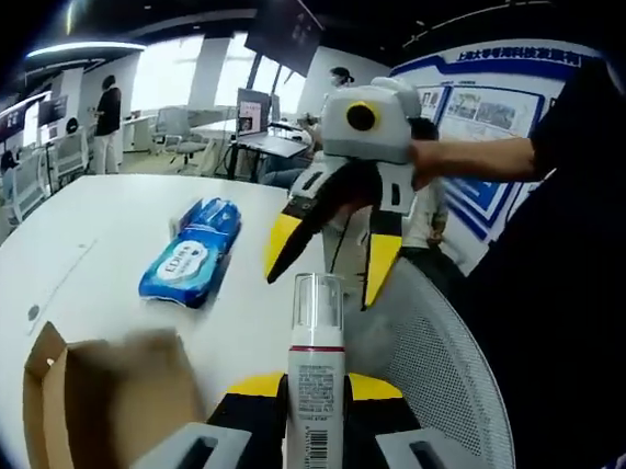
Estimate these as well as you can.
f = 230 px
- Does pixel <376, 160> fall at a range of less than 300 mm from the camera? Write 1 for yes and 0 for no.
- 1
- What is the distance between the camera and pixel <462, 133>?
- Seen from the camera, pixel <462, 133> lies at a depth of 1592 mm.
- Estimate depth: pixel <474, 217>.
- Relative to the camera, pixel <474, 217> sits at a depth of 1352 mm.
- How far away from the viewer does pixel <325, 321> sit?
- From the lens, pixel <325, 321> is about 107 mm away.
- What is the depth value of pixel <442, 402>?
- The estimated depth of pixel <442, 402> from the camera is 179 mm.
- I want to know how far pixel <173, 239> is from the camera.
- In camera coordinates, pixel <173, 239> has a depth of 386 mm.
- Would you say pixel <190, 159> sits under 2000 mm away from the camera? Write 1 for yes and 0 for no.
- 0
